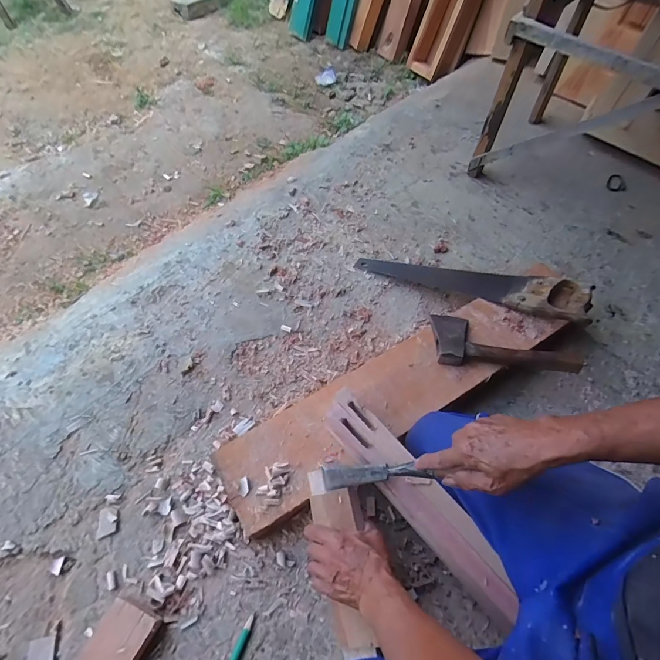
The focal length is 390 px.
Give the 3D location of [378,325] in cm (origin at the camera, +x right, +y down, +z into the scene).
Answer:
(11.1, -0.7, 86.7)

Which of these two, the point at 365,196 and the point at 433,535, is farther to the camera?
the point at 365,196

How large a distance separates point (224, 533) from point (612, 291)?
1.019m

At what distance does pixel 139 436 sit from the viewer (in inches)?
28.68

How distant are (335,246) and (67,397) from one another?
660 mm

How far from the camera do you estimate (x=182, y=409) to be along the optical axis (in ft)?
2.471

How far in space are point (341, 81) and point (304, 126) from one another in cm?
43.2

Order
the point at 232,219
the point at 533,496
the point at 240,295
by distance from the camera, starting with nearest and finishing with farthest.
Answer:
the point at 533,496
the point at 240,295
the point at 232,219

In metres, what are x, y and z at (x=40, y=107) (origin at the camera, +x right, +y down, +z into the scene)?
(-1.116, -0.856, 1.615)

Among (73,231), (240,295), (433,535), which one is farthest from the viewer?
(73,231)

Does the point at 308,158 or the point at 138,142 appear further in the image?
the point at 138,142

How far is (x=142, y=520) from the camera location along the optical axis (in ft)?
2.119

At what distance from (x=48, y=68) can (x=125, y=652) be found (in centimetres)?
215.9

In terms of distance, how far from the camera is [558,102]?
141.5 cm

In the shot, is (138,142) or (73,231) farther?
(138,142)

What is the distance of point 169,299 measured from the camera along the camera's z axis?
0.894m

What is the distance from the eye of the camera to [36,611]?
594 mm

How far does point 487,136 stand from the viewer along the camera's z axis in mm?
1067

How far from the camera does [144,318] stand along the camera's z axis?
865 mm

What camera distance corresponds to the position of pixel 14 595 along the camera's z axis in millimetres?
604

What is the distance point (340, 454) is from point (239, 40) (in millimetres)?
1996

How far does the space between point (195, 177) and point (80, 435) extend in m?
0.890

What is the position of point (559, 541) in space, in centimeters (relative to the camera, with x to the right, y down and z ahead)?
(27.4, 25.3, 43.4)
